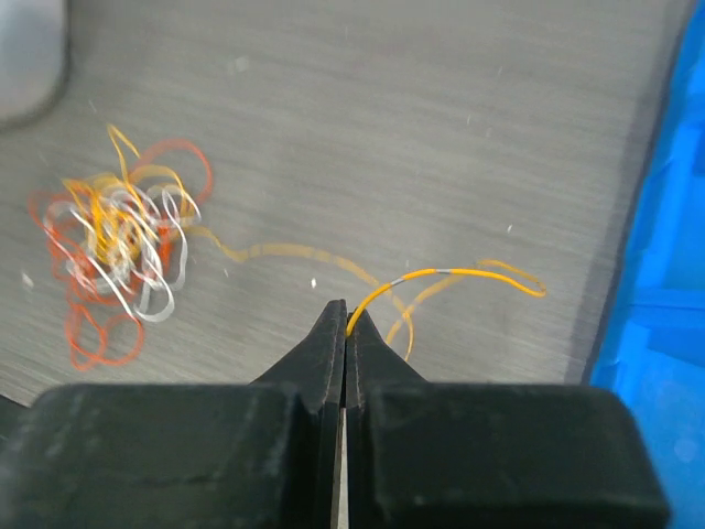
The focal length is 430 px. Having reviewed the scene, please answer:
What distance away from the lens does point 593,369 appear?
330mm

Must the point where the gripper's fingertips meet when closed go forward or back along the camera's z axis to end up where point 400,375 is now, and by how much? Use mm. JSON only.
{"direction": "back", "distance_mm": 63}

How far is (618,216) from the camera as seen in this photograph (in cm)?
35.4

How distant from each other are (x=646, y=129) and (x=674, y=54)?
3.10 inches

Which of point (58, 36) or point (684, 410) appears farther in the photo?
point (58, 36)

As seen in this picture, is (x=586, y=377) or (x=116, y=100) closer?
(x=586, y=377)

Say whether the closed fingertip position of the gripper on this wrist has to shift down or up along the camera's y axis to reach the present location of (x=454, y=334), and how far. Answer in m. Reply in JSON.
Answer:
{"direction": "down", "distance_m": 0.039}

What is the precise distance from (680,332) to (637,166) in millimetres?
162

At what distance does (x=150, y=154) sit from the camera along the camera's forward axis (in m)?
0.42

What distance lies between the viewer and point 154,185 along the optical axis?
1.355 feet

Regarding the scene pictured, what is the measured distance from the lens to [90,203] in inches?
15.71

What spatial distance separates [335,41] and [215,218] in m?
0.21

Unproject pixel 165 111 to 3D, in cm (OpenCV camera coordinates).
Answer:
(-18.9, -15.3, 43.0)

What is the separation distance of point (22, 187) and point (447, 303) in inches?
17.03

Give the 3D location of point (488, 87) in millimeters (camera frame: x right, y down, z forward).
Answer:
(124, -162, 395)

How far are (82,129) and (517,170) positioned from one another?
0.43 metres

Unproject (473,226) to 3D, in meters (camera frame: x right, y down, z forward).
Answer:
(0.101, -0.032, 0.367)

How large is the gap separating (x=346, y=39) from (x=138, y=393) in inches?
17.91

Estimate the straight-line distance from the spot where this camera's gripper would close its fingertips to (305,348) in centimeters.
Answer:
4.8

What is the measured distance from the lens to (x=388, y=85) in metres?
0.41

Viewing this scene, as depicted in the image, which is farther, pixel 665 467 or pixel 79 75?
pixel 79 75

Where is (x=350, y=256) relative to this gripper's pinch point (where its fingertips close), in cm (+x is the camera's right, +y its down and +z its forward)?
(0.0, -2.5, 22.5)

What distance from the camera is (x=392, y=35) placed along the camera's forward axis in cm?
41.9

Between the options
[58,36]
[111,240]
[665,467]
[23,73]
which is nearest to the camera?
[665,467]

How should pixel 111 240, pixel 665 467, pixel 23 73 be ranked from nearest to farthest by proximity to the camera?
pixel 665 467, pixel 111 240, pixel 23 73

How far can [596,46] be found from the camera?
1.283 ft

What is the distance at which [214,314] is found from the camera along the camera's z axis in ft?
1.24
